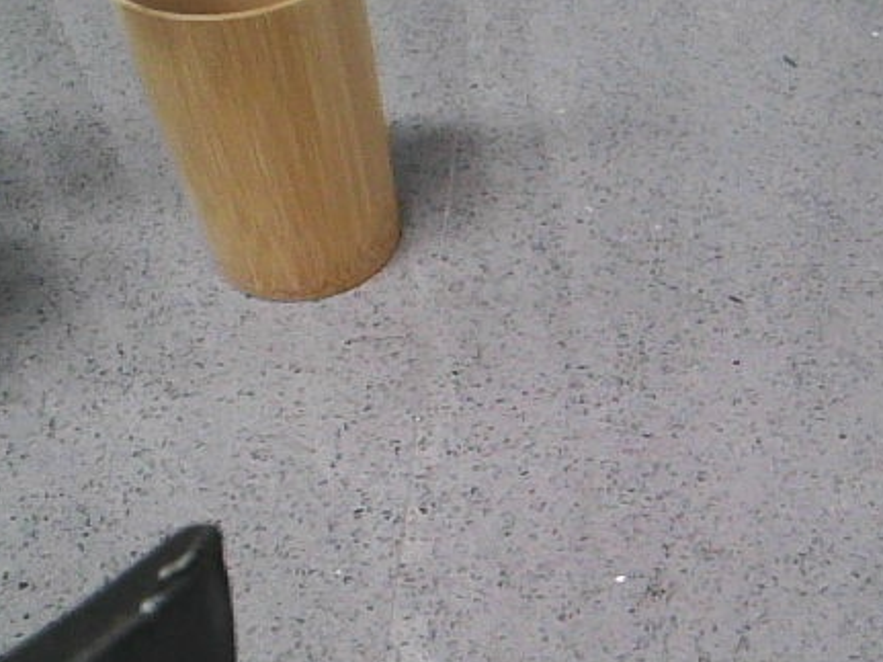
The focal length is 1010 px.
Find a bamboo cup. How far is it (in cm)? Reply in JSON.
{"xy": [255, 68], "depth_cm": 32.6}
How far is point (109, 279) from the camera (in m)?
0.415
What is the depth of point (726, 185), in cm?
45.3
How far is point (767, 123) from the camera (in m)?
0.484
